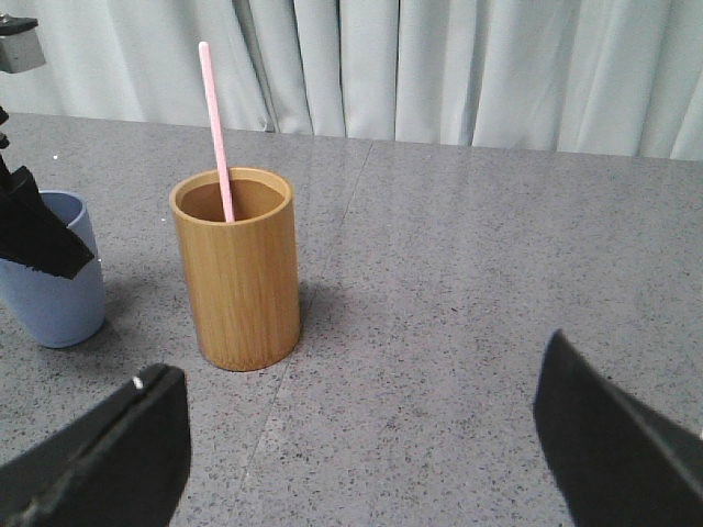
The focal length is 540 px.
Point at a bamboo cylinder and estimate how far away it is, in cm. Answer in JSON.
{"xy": [236, 269], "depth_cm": 35.1}
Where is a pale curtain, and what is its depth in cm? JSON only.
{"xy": [461, 66], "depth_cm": 71.3}
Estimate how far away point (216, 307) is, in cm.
37.3
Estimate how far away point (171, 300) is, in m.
0.476
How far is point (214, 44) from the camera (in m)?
0.758
